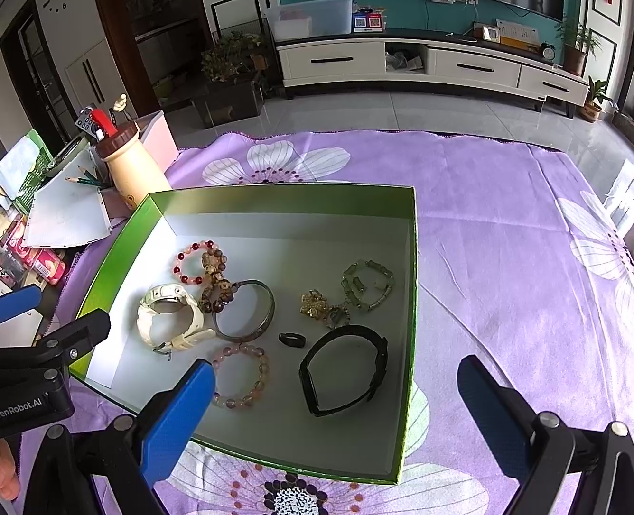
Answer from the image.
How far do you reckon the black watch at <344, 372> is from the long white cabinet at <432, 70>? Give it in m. 1.736 m
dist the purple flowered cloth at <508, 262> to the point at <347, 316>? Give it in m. 0.168 m
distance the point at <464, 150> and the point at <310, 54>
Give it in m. 1.426 m
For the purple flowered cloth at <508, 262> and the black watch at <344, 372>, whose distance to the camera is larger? the purple flowered cloth
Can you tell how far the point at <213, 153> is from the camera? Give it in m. 0.439 m
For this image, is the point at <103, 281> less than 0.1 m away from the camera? no
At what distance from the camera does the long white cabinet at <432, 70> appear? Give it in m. 1.329 m
